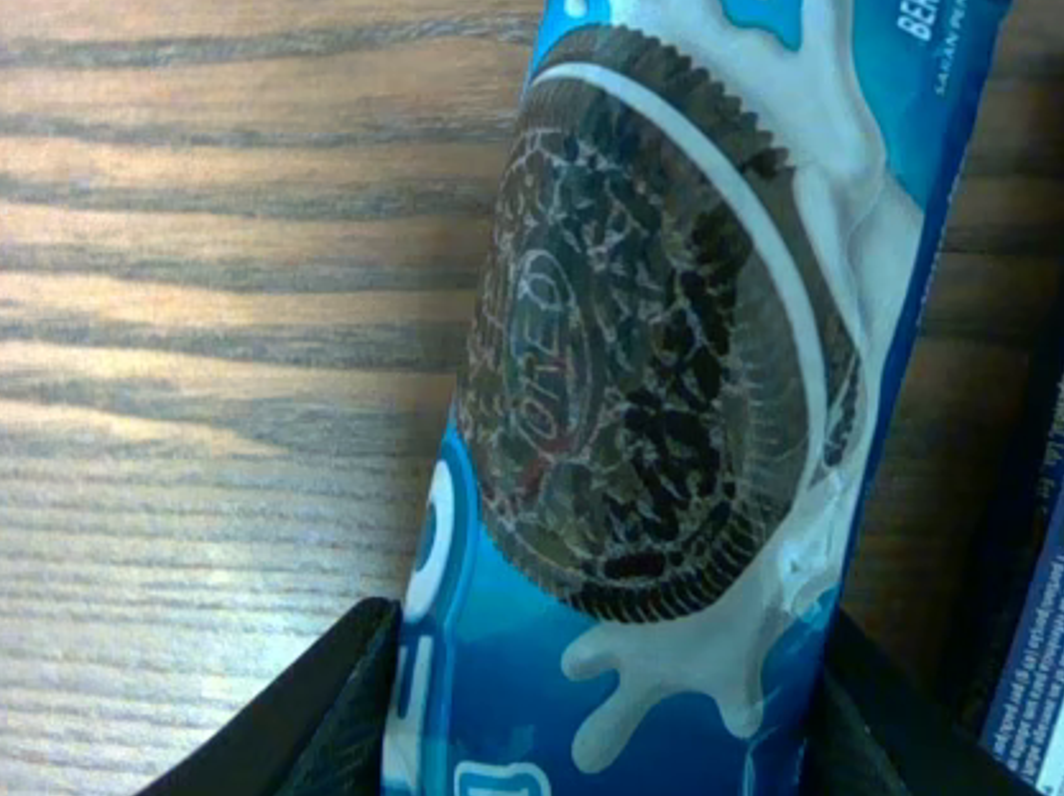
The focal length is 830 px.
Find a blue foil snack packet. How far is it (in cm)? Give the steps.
Position in the image: (769, 29)
Edge pixels: (477, 301), (898, 381)
Span in the image = √((898 − 477)² + (381 − 301)²) = 429 px
True span ≈ 3.8 cm
Depth = focal length × true span ÷ span in the image = 830 × 3.8 ÷ 429 = 7.4 cm
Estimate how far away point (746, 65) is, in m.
0.068
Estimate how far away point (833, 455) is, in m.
0.069
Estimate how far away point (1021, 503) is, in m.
0.092
